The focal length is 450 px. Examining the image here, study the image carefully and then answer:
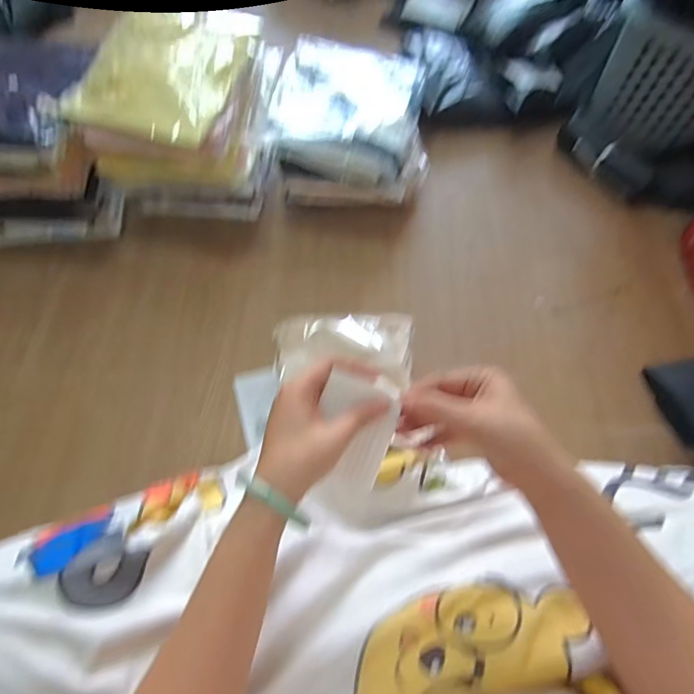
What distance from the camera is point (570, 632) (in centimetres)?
36.0

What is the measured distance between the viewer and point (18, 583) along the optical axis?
1.071 feet

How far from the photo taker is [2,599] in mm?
317

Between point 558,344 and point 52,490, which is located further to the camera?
point 558,344

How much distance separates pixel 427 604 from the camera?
390mm

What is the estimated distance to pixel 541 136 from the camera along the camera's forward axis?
3.138 feet

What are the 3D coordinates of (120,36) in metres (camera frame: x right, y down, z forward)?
(-0.357, -0.490, 0.711)

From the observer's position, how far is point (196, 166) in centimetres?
70.0

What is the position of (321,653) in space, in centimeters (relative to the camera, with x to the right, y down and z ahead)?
(-2.2, 26.7, 39.2)

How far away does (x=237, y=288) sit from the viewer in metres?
0.775

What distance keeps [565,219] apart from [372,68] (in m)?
0.457

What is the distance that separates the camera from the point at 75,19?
1137mm

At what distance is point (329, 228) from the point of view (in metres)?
0.833

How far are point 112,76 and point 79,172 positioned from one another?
0.152m

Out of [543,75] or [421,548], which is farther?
[543,75]

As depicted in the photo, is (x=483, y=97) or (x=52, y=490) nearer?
(x=52, y=490)

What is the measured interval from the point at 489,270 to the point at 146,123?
59.5cm

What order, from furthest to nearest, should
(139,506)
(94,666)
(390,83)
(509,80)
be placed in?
(509,80) > (390,83) > (139,506) > (94,666)

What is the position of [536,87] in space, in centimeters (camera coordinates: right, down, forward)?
(39.9, -54.6, 94.6)

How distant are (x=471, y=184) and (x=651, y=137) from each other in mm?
398

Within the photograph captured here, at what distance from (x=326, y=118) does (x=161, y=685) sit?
759 mm

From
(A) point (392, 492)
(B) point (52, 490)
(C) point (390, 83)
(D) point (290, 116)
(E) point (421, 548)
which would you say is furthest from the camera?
(C) point (390, 83)

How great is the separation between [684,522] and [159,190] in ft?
2.828
